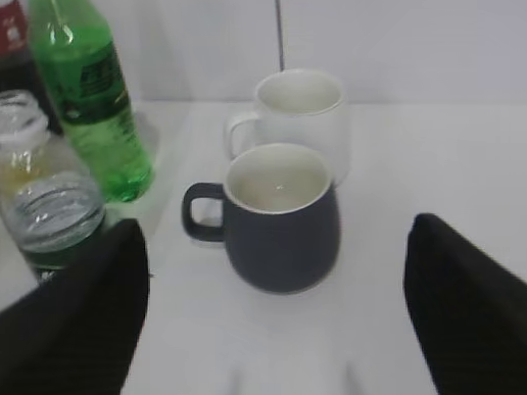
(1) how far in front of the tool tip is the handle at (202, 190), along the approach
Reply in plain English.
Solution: Looks like 22.6 centimeters.
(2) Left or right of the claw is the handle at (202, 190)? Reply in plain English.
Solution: My answer: left.
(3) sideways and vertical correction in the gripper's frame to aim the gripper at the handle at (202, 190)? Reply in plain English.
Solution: It's 5.2 centimeters left and 10.5 centimeters down in the gripper's frame.
